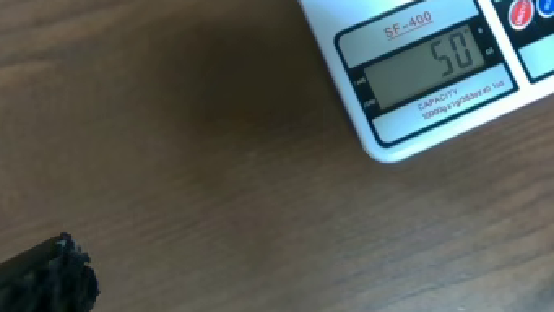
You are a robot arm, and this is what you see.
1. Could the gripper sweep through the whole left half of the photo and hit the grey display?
No.
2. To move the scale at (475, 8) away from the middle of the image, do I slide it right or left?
Right.
